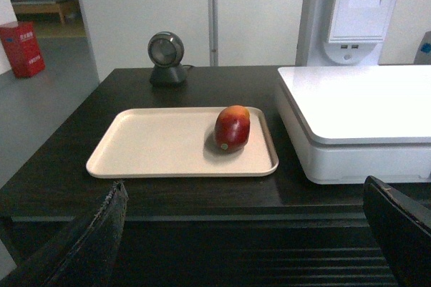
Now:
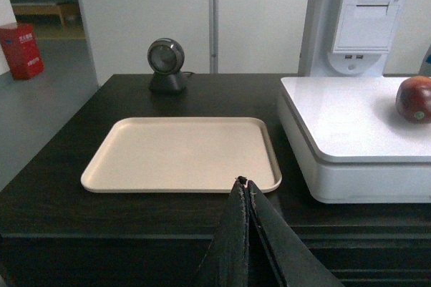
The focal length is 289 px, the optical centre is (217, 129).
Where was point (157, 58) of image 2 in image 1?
[157, 51]
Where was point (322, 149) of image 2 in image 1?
[316, 132]
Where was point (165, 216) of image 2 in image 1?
[167, 198]
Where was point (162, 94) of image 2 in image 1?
[162, 86]
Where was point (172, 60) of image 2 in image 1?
[172, 53]
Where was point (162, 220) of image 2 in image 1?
[164, 202]
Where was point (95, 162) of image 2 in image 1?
[99, 151]
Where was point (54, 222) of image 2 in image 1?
[61, 205]
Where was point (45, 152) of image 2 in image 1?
[51, 142]
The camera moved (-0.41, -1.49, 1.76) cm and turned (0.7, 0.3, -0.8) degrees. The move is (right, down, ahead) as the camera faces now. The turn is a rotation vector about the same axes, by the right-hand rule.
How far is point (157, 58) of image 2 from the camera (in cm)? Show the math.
Match in image 1: (157, 51)
Lens distortion: small
Corrected for the turn = (157, 51) rotated by (-0.7, -0.3, 0.8) degrees = (157, 54)
Parallax in y = 54 - 58 = -4 px, too small to triangulate
Depth by eye ~ 71.4 cm
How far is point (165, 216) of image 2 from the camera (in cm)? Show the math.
Match in image 1: (167, 198)
Lens distortion: small
Corrected for the turn = (167, 198) rotated by (-0.7, -0.3, 0.8) degrees = (164, 201)
Parallax in y = 201 - 216 = -15 px
Pixels from centre = 201 - 129 = 72 px
Depth = (focal length * move down - pixels from centre * move ahead) / parallax = (289 * (-1.49) - 72 * 1.76) / (-15) = (-430.61 - 126.72) / (-15) = -557.33 / (-15) = 37.2 cm
